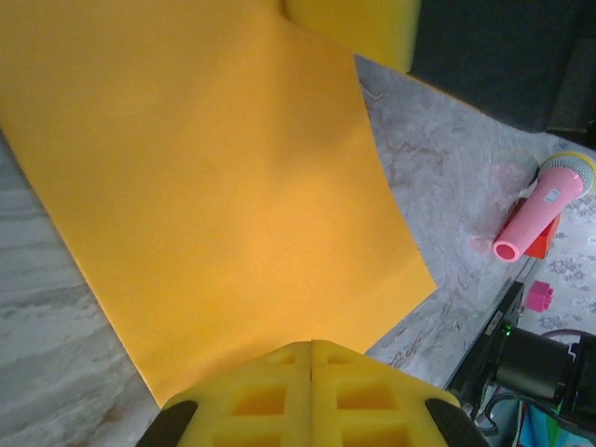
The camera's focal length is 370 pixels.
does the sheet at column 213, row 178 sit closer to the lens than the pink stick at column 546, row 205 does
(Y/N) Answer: Y
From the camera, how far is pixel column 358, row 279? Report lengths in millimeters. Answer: I'd say 153 millimeters.
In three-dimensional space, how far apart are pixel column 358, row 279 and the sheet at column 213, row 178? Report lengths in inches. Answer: About 3.3 inches.
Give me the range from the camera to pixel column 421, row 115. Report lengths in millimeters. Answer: It's 166 millimeters away.
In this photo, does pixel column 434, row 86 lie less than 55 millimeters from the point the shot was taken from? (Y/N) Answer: N
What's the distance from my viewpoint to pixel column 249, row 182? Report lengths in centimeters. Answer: Estimated at 9.9 centimeters.
